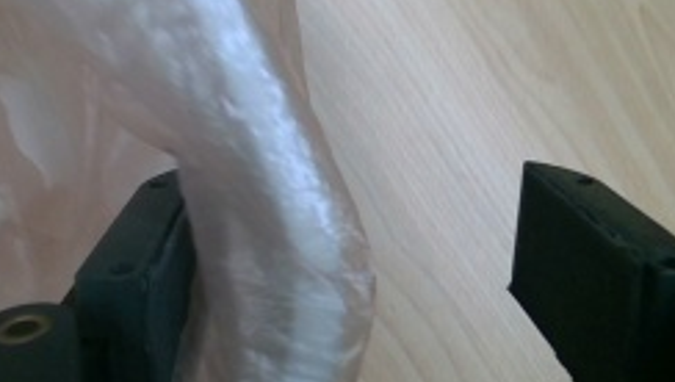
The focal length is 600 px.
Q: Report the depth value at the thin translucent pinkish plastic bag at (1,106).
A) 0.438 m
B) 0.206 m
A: B) 0.206 m
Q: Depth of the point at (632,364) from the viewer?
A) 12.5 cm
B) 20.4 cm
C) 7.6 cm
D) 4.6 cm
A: C) 7.6 cm
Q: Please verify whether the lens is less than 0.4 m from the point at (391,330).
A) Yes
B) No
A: A) Yes
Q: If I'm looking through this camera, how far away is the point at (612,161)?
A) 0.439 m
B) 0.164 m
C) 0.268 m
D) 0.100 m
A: C) 0.268 m
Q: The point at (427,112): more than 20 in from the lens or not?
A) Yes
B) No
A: B) No
